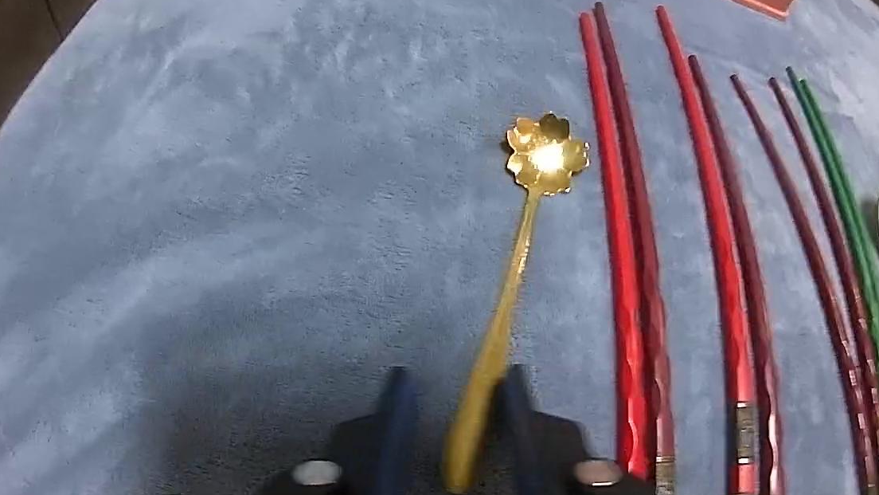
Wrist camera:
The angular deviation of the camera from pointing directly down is 27 degrees.
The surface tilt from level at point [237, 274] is 0 degrees.
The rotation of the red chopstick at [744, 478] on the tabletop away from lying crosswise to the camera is 89 degrees.
